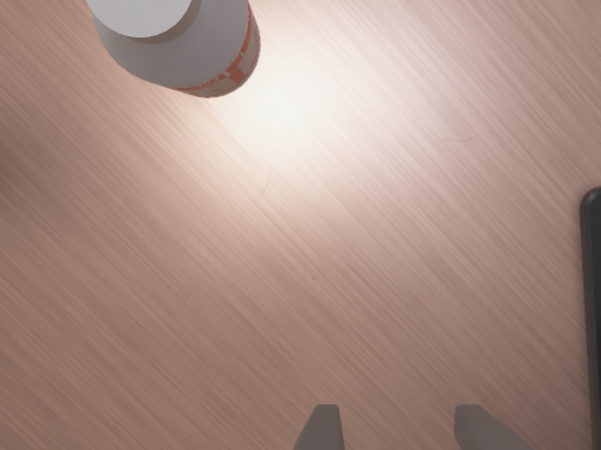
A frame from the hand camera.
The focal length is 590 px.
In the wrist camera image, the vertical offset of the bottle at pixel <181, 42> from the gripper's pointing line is 3.6 in up.
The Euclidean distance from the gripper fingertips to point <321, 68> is 7.3 in.
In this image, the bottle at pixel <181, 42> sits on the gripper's left.
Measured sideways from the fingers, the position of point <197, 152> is 2.7 in to the left.
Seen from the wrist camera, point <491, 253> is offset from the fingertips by 2.9 in to the right.
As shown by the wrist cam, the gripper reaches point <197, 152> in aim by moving up.
